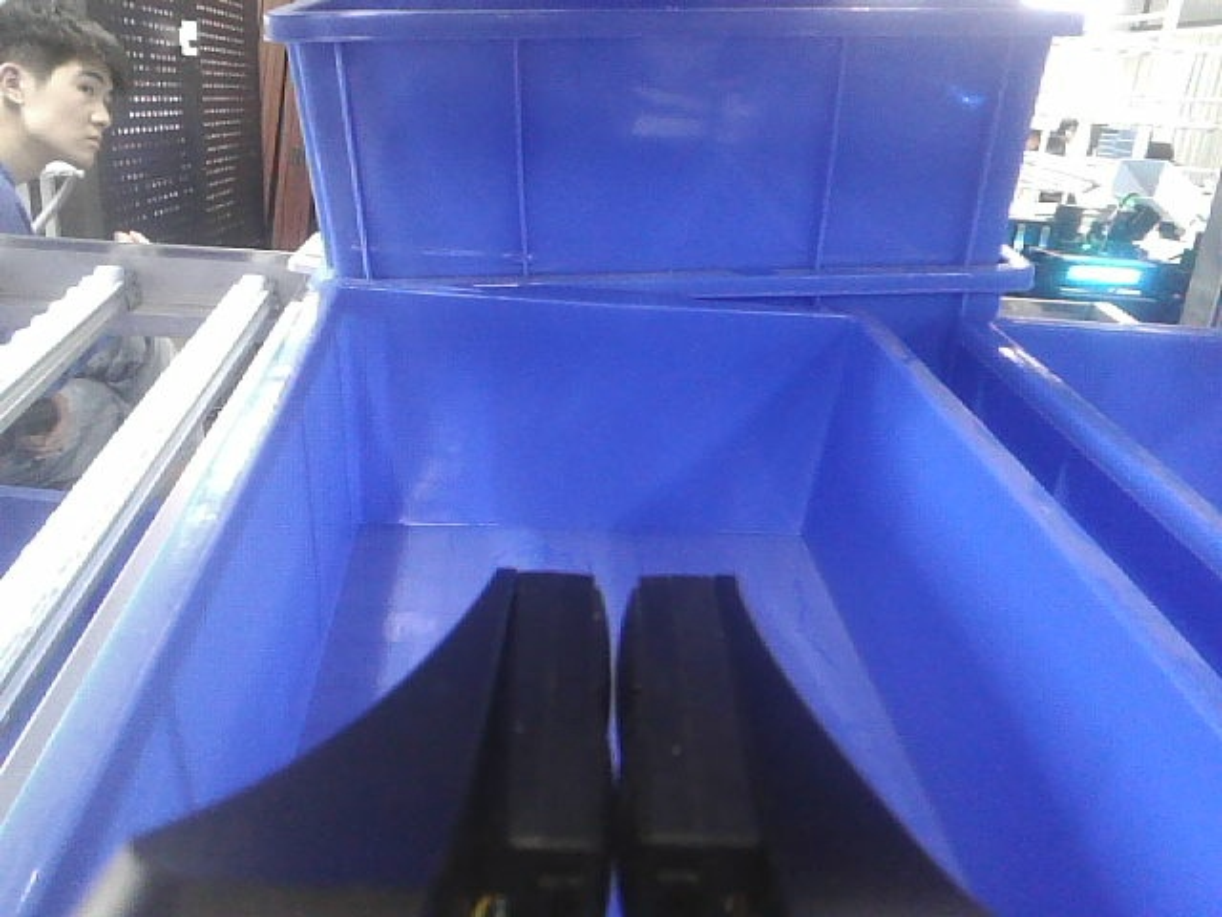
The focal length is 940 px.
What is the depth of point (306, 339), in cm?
51.2
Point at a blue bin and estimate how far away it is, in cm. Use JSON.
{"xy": [489, 138], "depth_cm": 56.7}
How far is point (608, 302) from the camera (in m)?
0.607
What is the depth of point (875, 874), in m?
0.067
